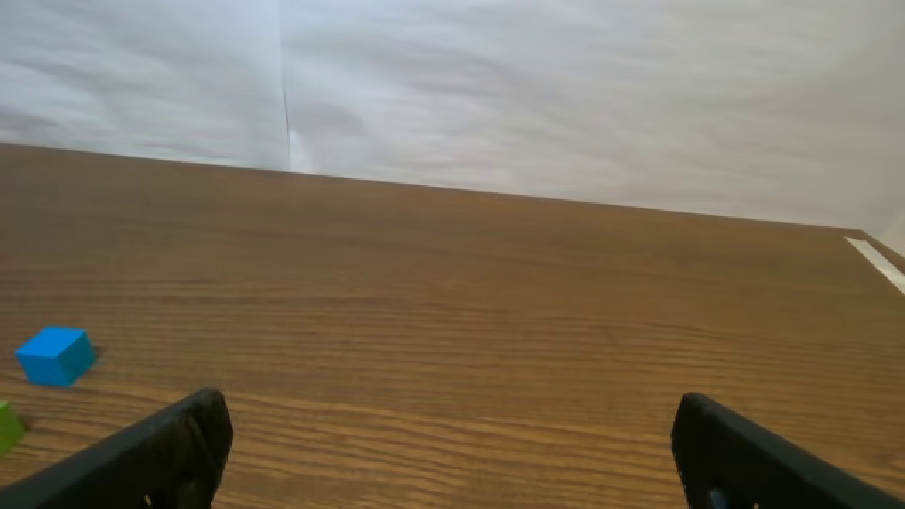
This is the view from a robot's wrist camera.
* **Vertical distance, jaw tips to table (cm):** 17.3
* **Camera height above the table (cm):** 25.1
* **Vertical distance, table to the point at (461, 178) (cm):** 1.5
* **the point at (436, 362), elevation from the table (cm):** 0.0
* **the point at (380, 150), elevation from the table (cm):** 4.4
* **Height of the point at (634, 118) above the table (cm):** 12.0
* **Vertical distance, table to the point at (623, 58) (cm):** 18.8
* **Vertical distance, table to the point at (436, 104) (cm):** 11.2
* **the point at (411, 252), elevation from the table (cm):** 0.0
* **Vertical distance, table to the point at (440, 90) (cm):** 12.9
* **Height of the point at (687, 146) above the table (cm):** 9.1
